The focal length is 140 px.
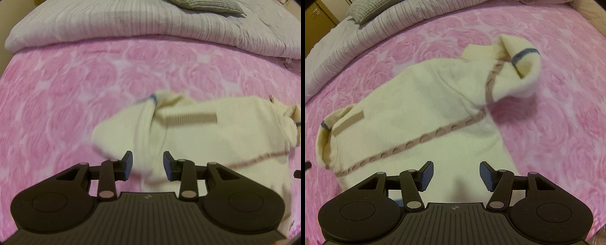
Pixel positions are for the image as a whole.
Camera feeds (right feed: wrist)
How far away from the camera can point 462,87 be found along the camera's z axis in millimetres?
231

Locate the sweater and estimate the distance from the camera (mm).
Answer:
(418, 105), 278 mm

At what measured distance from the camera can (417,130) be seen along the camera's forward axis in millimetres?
273

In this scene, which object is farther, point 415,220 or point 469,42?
point 469,42

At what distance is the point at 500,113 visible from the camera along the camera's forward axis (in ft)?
0.896

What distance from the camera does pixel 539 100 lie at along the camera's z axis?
263mm

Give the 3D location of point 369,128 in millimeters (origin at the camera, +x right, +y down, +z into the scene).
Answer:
(-199, -1, 277)

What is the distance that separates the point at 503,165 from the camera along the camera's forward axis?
23.7 centimetres

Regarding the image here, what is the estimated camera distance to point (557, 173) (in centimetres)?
20.9

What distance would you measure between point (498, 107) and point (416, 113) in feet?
0.557

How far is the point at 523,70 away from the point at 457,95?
0.429ft

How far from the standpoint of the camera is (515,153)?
24.1cm

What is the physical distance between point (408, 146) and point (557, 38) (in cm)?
54.1

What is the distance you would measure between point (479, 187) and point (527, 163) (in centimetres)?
10.0

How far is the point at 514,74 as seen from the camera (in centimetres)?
23.1

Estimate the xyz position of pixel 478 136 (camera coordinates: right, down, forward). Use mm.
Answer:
(42, 14, 259)

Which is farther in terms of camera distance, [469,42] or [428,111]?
[469,42]

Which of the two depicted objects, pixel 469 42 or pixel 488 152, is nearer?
pixel 488 152
